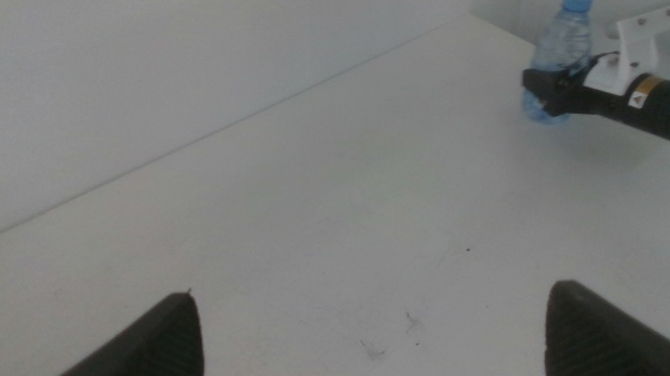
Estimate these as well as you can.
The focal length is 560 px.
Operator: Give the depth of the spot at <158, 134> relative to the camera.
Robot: 68.3 centimeters, roughly.
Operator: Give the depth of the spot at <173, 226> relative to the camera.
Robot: 61.8 centimeters, roughly.
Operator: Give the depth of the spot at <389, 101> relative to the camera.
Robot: 72.5 centimeters, roughly.
